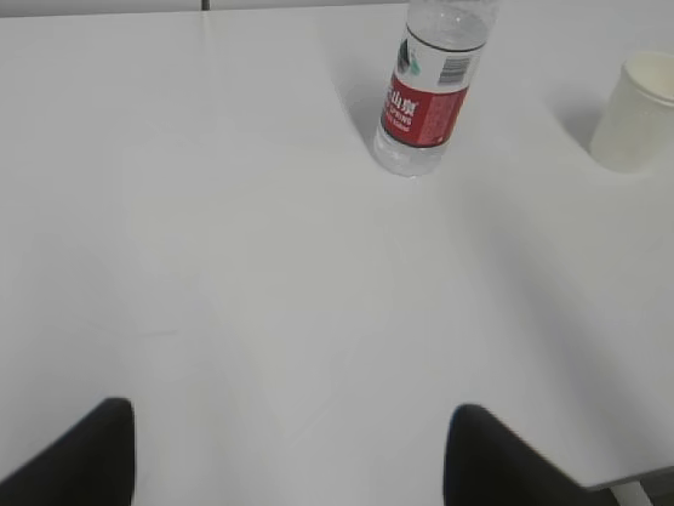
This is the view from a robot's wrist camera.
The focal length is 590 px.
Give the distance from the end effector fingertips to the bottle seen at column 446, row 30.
342 millimetres
